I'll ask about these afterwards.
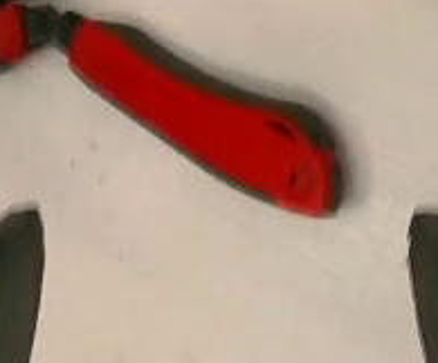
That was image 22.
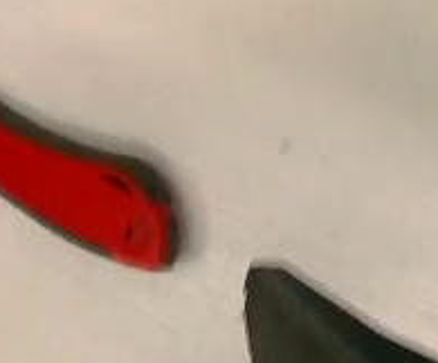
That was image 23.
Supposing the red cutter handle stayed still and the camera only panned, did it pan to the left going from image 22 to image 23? No.
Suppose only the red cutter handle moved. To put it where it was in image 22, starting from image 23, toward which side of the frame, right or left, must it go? Right.
